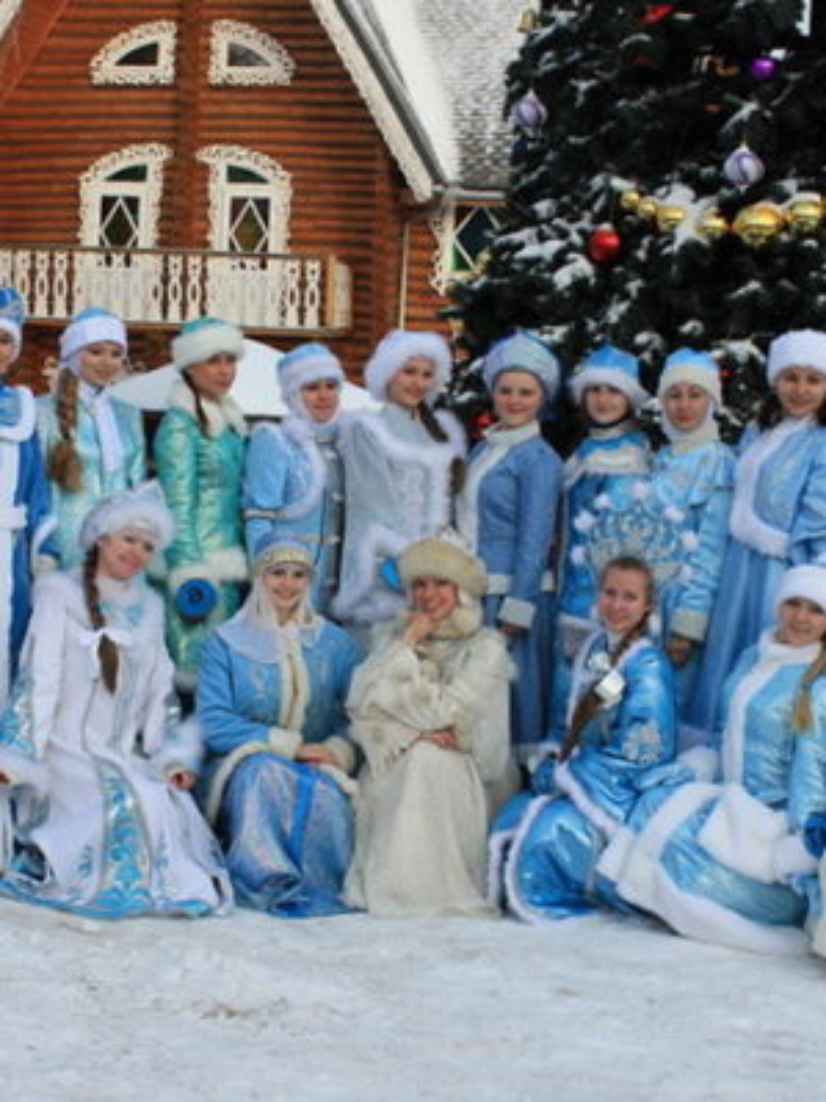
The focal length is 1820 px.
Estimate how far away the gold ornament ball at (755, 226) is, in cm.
682.8
